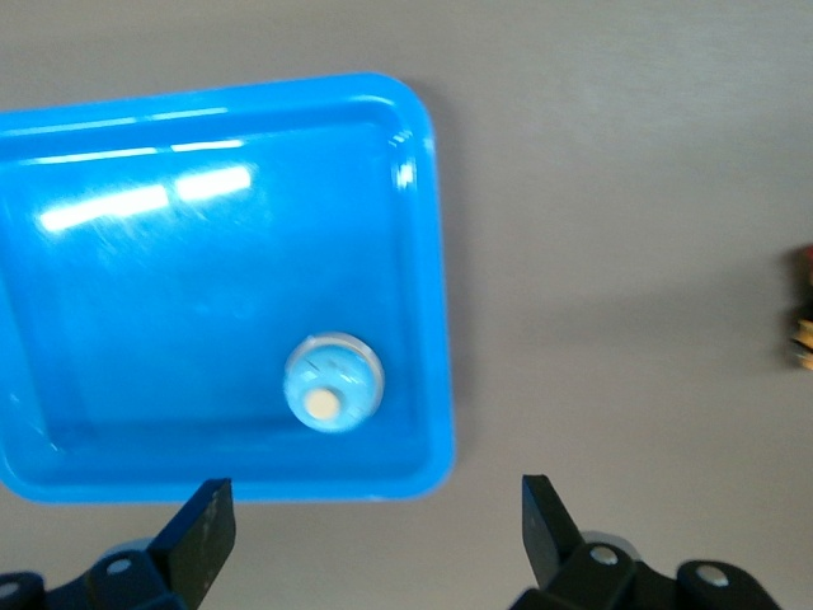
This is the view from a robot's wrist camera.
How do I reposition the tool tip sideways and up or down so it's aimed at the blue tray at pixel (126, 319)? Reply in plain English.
The gripper is lined up with the blue tray once it moves 18.4 cm left and 3.0 cm up.
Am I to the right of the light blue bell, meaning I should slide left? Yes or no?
Yes.
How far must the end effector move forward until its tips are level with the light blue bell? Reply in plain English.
The light blue bell lies ahead of the gripper tips, along the gripper axis, by 13.6 cm.
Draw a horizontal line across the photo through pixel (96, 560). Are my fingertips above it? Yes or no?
Yes.
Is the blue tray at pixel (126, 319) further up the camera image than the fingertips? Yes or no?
Yes.
